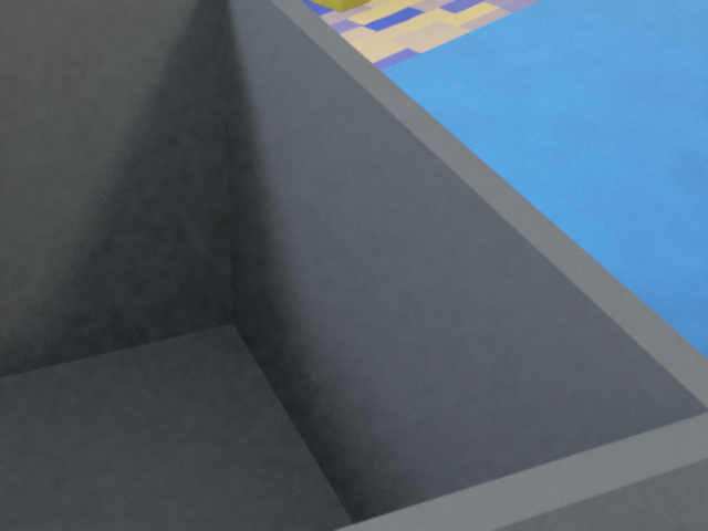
Prompt: Which is at a greater distance from the camera, the surface at [458, 297] or the surface at [312, 401]?
Response: The surface at [312, 401]

Prompt: What's the length of the vector from the surface at [312, 401] to the surface at [50, 383]? No need to be exact.
Response: 15 cm

Prompt: How much distance separates the camera from the surface at [326, 232]? No need to be exact.
Response: 47 cm

Prompt: In this picture, how far from the camera is the surface at [168, 448]? No need to be exact.
Response: 56 cm

Prompt: Can you estimate how far the surface at [77, 237] is from the surface at [326, 232]? No need to be exact.
Response: 17 cm

Prompt: How far is the surface at [77, 237] from me, looking through this camera? No need to be exact.
Response: 58 cm

